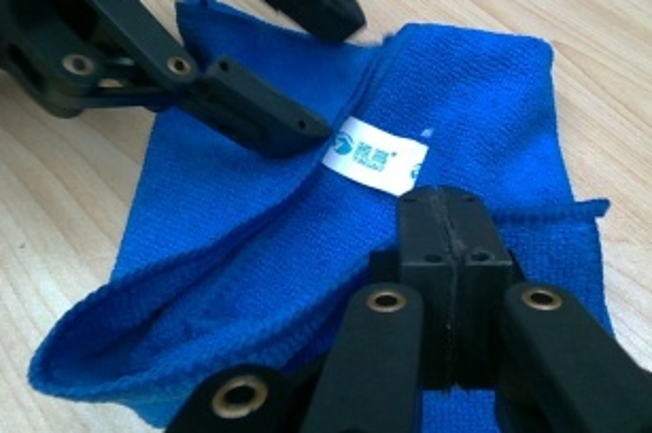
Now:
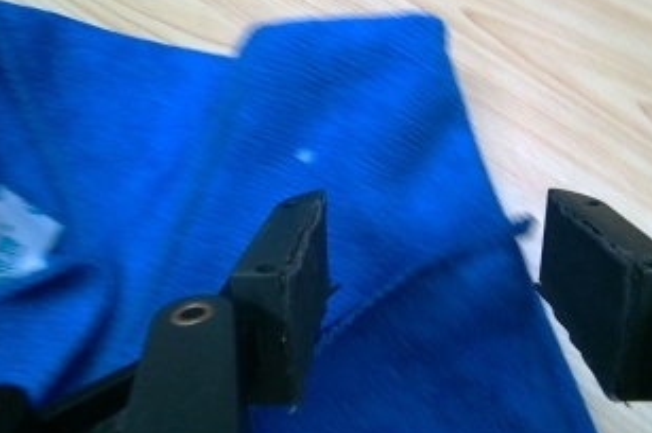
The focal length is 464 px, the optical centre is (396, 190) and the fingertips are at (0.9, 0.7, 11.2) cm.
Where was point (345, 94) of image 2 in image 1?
[466, 89]
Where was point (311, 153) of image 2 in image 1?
[433, 129]
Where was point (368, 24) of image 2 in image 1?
[493, 37]
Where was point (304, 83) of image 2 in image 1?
[437, 75]
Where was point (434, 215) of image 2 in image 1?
[521, 193]
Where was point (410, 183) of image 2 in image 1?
[506, 167]
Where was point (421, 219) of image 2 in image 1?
[511, 194]
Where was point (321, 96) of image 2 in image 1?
[448, 88]
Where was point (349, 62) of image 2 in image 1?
[473, 65]
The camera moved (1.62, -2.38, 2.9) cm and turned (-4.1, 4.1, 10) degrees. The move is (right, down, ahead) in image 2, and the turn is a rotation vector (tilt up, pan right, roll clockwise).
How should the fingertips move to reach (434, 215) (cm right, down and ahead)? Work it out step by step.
Same point in image 1: (521, 193)
Lens distortion: small
Without the rotation = (521, 193) rotated by (4.1, -4.1, -10) degrees = (482, 141)
Parallax in y = 141 - 215 = -74 px
Pixels from centre = 141 - 190 = -49 px
Depth = (focal length * move down - pixels from centre * move ahead) / parallax = (464 * (-2.38) - (-49) * 2.9) / (-74) = (-1104.32 - (-142.1)) / (-74) = -962.22 / (-74) = 13.0 cm
Right of the camera = (x - centre x) * depth / focal length = (434 - 396) * 13.0 / 464 = 1.1 cm
Down from the camera = (y - centre y) * depth / focal length = (215 - 190) * 13.0 / 464 = 0.7 cm
From the fingertips = (right, down, depth) - fingertips = (1.1, 0.7, 13.0) - (0.9, 0.7, 11.2) = (0.2, 0.0, 1.8) cm
Is that point where the fingertips would close? no
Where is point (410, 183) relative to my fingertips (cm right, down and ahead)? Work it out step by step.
Same point in image 1: (506, 167)
Lens distortion: small
Without the rotation = (506, 167) rotated by (4.1, -4.1, -10) degrees = (464, 118)
Parallax in y = 118 - 183 = -65 px
Pixels from centre = 118 - 190 = -72 px
Depth = (focal length * move down - pixels from centre * move ahead) / parallax = (464 * (-2.38) - (-72) * 2.9) / (-65) = (-1104.32 - (-208.8)) / (-65) = -895.52 / (-65) = 13.8 cm
Right of the camera = (x - centre x) * depth / focal length = (410 - 396) * 13.8 / 464 = 0.4 cm
Down from the camera = (y - centre y) * depth / focal length = (183 - 190) * 13.8 / 464 = -0.2 cm
From the fingertips = (right, down, depth) - fingertips = (0.4, -0.2, 13.8) - (0.9, 0.7, 11.2) = (-0.5, -0.9, 2.6) cm
Is that point where the fingertips would close? no
